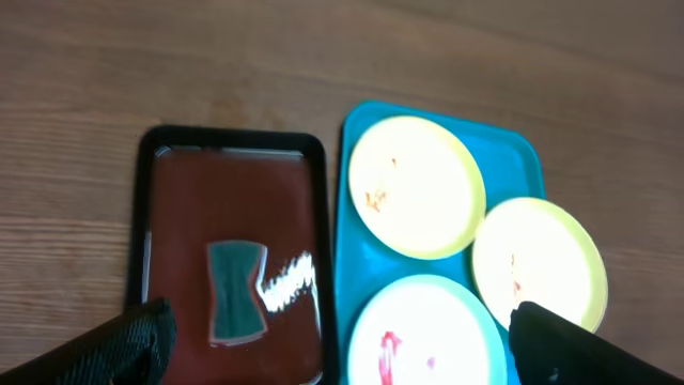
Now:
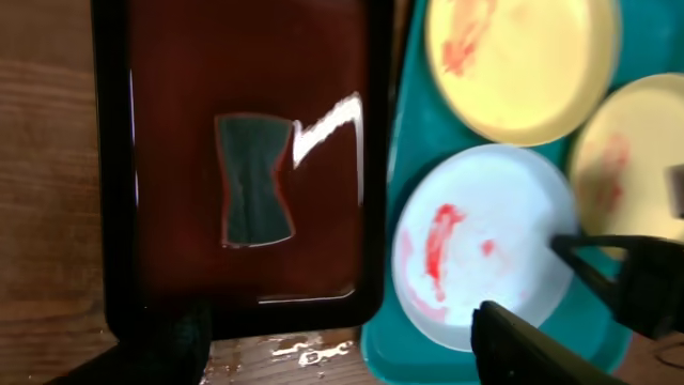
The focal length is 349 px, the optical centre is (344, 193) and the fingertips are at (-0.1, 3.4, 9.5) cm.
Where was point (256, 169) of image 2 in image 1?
[236, 278]
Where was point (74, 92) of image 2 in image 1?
[108, 237]
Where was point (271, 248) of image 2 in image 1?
[249, 346]
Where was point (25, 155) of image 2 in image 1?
[62, 284]
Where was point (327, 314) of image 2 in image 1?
out of view
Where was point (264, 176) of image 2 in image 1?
[242, 284]
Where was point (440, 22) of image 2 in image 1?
[360, 180]
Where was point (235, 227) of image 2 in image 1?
[220, 325]
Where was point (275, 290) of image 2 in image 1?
[252, 383]
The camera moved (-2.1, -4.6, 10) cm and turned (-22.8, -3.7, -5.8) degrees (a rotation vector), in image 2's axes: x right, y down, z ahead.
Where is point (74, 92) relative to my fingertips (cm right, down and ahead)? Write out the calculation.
Same point in image 1: (108, 237)
Lens distortion: small
Without the rotation = (108, 237) rotated by (22.8, 3.7, 5.8) degrees = (134, 73)
Disparity in x = 134 - 74 = 60 px
Pixels from centre = 134 - 344 = -210 px
Depth = (focal length * move right - pixels from centre * move ahead) / disparity = (349 * (-2.1) - (-210) * 10) / 60 = (-732.9 - (-2100)) / 60 = 1367.1 / 60 = 22.8 cm
Right of the camera ~ -18.0 cm
Down from the camera ~ -6.7 cm
Offset = (right, down, depth) - fingertips = (-18.0, -6.7, 22.8) - (-0.1, 3.4, 9.5) = (-17.9, -10.1, 13.3) cm
If I closed now, would that point be between the fingertips? no
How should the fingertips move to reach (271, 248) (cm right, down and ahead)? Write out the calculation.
Same point in image 1: (249, 346)
Lens distortion: small
Without the rotation = (249, 346) rotated by (22.8, 3.7, 5.8) degrees = (273, 189)
Disparity in y = 189 - 248 = -59 px
Pixels from centre = 189 - 193 = -4 px
Depth = (focal length * move down - pixels from centre * move ahead) / disparity = (349 * (-4.6) - (-4) * 10) / (-59) = (-1605.4 - (-40)) / (-59) = -1565.4 / (-59) = 26.5 cm
Right of the camera = (x - centre x) * depth / focal length = (271 - 344) * 26.5 / 349 = -5.5 cm
Down from the camera = (y - centre y) * depth / focal length = (248 - 193) * 26.5 / 349 = 4.2 cm
Offset = (right, down, depth) - fingertips = (-5.5, 4.2, 26.5) - (-0.1, 3.4, 9.5) = (-5.4, 0.8, 17.0) cm
If I closed now, would that point be between the fingertips? no
